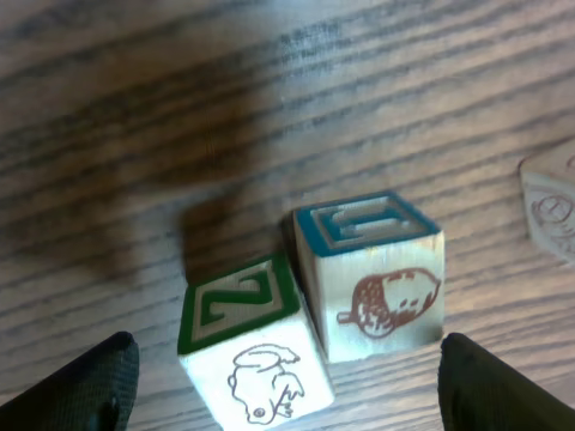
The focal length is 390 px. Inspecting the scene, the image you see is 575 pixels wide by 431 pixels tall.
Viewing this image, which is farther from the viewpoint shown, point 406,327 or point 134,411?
point 134,411

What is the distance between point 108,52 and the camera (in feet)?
0.286

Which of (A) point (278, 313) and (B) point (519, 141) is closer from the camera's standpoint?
(A) point (278, 313)

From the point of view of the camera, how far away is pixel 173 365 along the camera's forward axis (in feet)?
0.401

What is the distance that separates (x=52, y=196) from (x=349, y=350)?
8.3 centimetres

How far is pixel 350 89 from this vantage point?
0.100 m

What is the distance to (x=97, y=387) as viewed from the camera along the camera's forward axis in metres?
0.075

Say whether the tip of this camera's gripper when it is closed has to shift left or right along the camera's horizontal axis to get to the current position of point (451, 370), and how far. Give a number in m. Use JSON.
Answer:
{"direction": "right", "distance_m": 0.040}

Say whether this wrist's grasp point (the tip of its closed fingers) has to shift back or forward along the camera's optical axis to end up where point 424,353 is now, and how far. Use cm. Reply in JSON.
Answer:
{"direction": "forward", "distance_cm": 4.3}

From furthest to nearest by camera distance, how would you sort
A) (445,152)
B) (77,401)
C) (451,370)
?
(445,152)
(451,370)
(77,401)

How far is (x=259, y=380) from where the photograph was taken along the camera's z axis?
0.090m

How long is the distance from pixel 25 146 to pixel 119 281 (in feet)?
0.137

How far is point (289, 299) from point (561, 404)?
0.053 m

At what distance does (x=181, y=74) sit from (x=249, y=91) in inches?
0.65

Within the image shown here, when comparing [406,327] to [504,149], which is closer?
[406,327]

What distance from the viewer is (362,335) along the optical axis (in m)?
0.092

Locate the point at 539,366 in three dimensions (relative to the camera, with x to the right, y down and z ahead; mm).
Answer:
(99, 59, 152)

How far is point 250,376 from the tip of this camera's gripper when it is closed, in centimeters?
0.9

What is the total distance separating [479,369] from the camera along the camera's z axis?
0.251 feet

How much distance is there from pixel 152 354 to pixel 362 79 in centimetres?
10.1

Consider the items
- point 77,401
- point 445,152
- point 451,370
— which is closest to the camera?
point 77,401

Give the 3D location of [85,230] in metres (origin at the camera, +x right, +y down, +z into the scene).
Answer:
(-0.053, 0.004, 0.101)

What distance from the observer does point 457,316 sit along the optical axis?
0.441 ft

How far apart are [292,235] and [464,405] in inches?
2.29

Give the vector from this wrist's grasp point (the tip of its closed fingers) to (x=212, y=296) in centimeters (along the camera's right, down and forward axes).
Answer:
(-1.8, -1.3, 0.7)

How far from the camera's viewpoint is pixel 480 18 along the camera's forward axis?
9.8 cm

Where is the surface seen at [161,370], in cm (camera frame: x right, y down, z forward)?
(-4.0, 4.9, 12.2)
